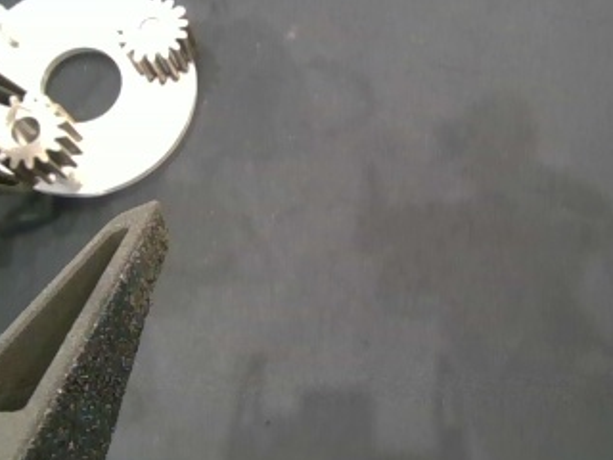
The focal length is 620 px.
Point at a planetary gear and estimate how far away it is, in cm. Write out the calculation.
Location: (37, 146)
Edge pixels: (17, 177), (61, 107)
Size in pixels = sqrt((61 - 17)^2 + (177 - 107)^2) = 83 px
Actual size ≈ 4.8 cm
Distance from the camera = focal length * actual size / size in pixels = 620 * 4.8 / 83 = 35.9 cm
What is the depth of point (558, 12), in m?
0.399
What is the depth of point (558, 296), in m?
0.362
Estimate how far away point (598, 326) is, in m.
0.359
